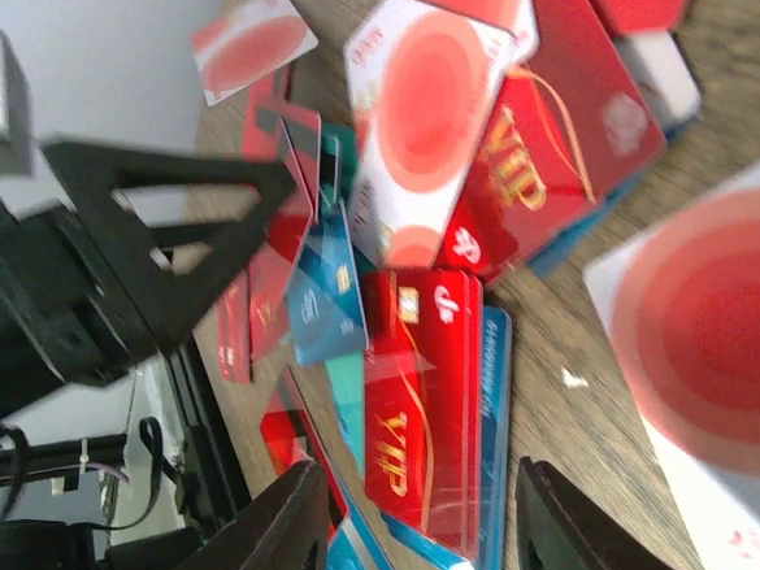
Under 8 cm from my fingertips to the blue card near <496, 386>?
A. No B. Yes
B
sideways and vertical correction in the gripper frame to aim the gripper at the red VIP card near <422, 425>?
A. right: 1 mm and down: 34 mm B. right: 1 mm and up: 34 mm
A
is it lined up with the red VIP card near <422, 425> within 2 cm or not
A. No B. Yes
A
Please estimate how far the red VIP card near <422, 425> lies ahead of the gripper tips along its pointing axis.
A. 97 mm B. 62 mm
B
